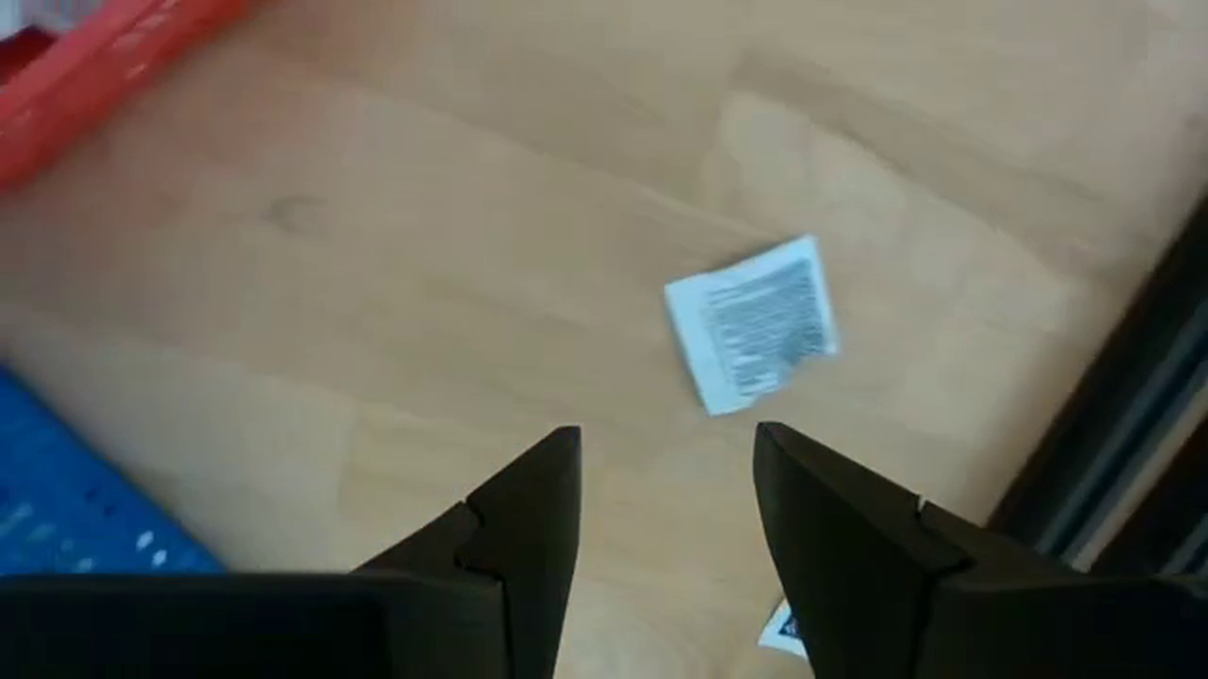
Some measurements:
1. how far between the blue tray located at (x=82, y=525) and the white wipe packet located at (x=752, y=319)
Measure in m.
0.210 metres
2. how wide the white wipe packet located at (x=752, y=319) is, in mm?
50 millimetres
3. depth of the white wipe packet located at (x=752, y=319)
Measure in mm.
199 millimetres
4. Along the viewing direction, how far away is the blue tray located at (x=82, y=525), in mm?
175 millimetres
